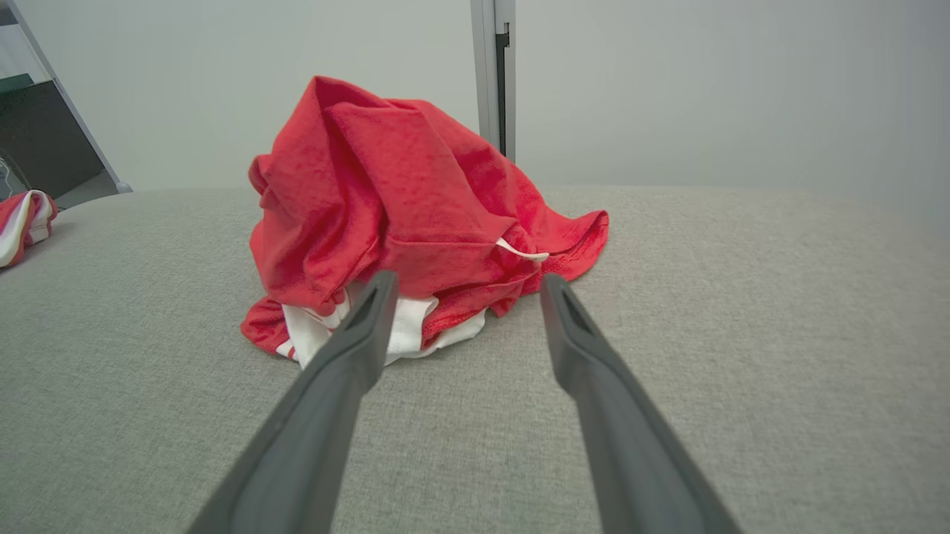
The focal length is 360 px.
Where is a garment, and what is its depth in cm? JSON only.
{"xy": [394, 193], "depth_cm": 16.0}
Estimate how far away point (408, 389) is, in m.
0.19
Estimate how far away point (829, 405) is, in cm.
16.4
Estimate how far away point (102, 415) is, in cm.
19.0
